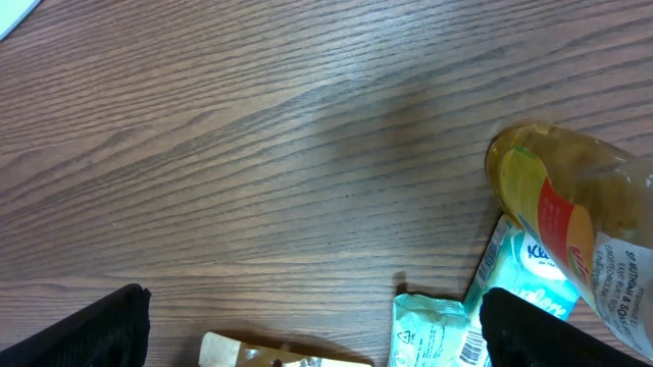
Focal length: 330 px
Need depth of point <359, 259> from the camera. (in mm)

Roughly 245 mm.

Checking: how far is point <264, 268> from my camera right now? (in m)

I'd estimate 0.264 m.

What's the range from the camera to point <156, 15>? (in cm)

That's 21.8 cm.

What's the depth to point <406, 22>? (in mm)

It's 191 mm away.

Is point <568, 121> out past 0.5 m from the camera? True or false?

False

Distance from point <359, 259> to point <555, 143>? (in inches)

approx 5.8 in

